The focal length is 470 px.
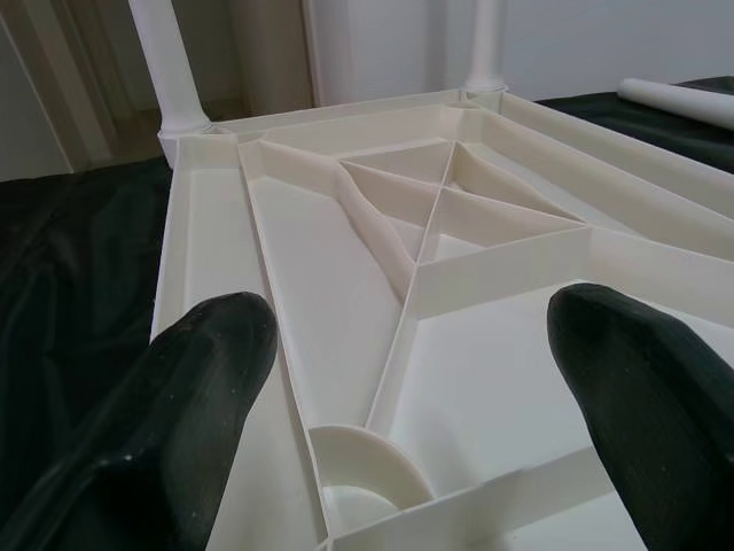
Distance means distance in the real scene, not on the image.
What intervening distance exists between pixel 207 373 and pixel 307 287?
17.1cm

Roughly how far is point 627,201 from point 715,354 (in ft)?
0.863

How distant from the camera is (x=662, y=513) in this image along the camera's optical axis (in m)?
0.067

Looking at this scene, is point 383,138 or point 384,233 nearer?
point 384,233

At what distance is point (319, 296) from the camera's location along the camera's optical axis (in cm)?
23.2

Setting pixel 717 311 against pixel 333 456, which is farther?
pixel 717 311

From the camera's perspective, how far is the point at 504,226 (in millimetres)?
269

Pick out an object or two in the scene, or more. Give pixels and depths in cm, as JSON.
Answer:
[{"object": "round socket", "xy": [361, 471], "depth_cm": 14.2}]

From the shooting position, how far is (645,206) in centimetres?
28.6

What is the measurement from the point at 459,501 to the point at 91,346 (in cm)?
20.4

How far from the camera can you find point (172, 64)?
40.5 centimetres

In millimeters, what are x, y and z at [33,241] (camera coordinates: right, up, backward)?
(-252, 25, -351)

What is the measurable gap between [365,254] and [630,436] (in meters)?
0.207

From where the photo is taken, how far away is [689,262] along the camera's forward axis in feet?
0.715

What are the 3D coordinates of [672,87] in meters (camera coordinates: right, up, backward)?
(0.341, 0.209, -0.514)

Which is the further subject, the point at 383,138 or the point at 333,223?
the point at 383,138

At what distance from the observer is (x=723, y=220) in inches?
9.52

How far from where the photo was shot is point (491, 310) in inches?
8.85
